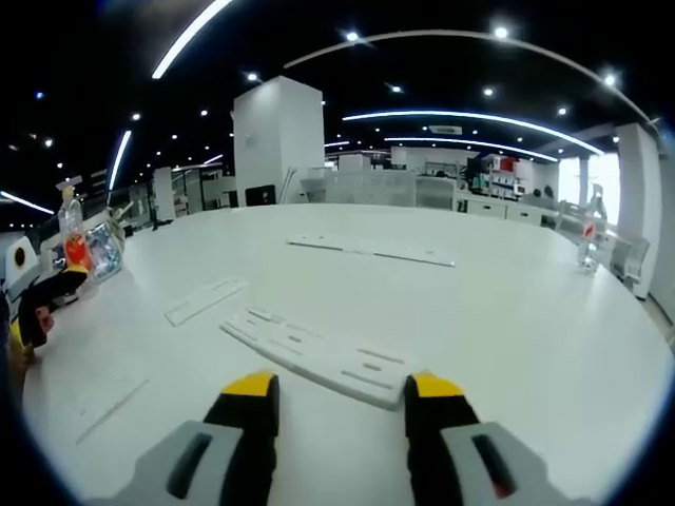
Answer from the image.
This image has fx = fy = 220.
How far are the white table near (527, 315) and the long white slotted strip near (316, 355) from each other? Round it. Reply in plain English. I get 8 inches.
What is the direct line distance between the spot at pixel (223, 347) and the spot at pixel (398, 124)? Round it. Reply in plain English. ~248 inches
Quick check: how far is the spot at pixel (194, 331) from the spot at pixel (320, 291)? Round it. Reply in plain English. Around 5 inches.
